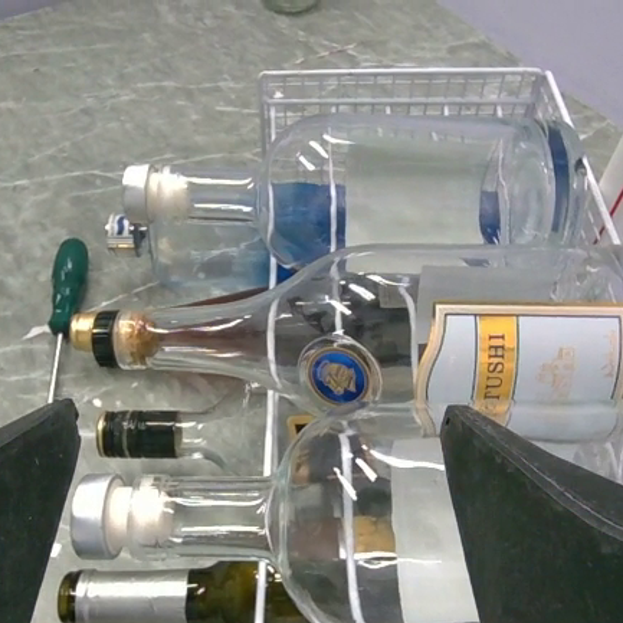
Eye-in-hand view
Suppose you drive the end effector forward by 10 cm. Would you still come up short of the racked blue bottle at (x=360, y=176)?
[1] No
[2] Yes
[2] Yes

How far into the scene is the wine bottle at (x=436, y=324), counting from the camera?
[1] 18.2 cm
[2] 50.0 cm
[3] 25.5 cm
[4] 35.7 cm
[3] 25.5 cm

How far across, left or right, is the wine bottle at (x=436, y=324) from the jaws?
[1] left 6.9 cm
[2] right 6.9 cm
[2] right 6.9 cm

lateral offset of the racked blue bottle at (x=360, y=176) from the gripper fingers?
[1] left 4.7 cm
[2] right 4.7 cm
[2] right 4.7 cm

